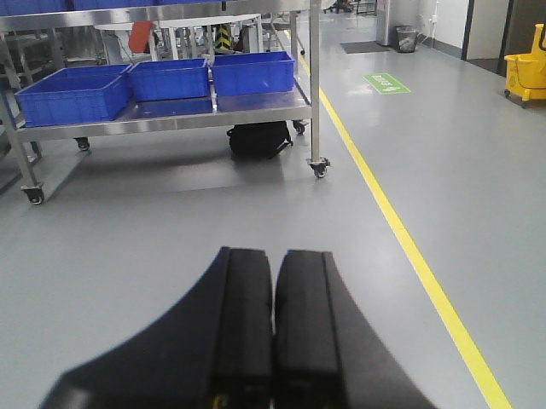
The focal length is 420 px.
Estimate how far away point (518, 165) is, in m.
2.199
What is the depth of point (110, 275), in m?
1.543
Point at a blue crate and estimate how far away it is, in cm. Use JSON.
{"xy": [257, 72], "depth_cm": 227.0}
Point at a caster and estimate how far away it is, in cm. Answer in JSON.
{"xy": [84, 145], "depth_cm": 267.2}
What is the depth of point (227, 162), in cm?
240.7
